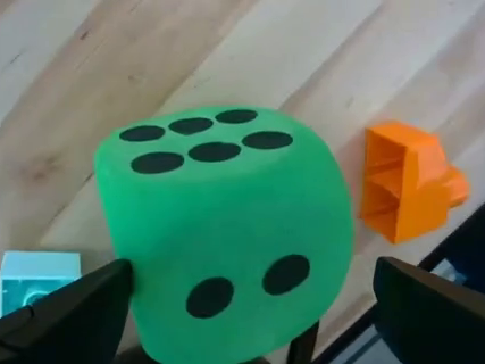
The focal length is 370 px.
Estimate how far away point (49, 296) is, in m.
0.079
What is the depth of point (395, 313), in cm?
9.5
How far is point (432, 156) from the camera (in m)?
0.189
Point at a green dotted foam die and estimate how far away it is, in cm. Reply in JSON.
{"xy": [223, 188], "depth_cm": 10.3}
